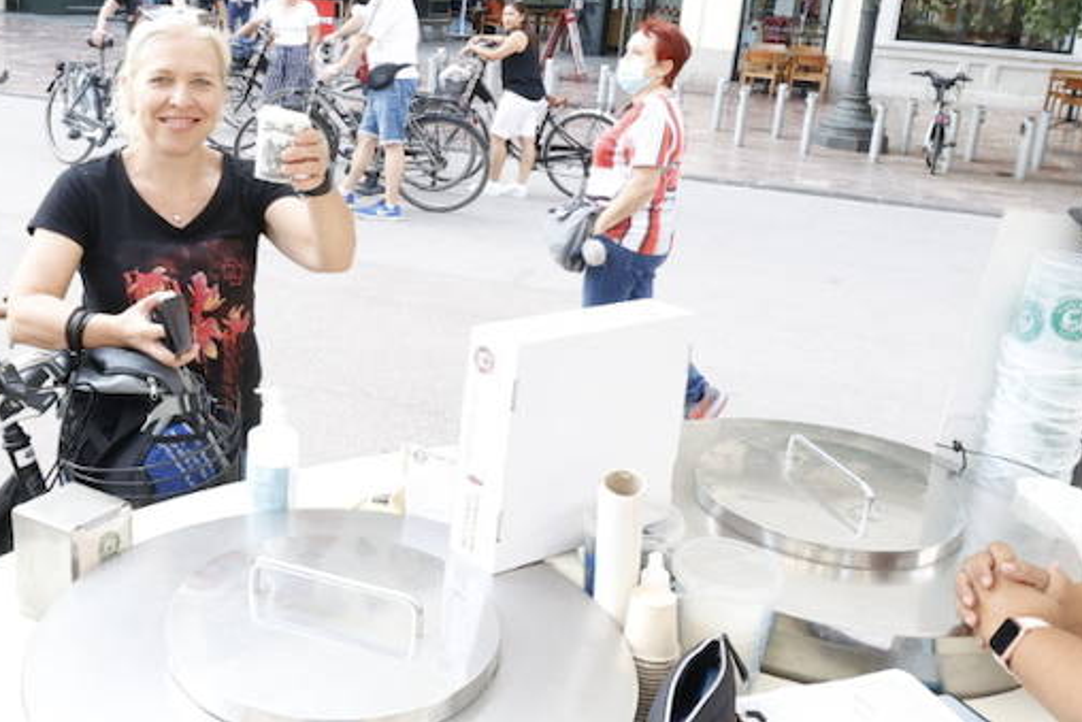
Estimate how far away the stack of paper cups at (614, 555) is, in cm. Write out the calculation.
Edges: (625, 470), (609, 617)
Real size ≈ 18.9 cm
Size in the image = √((625 − 609)² + (617 − 470)²) = 148 px
Focal length ≈ 1250 px
Distance = focal length × real size / size in the image = 1250 × 18.9 / 148 = 159.6 cm
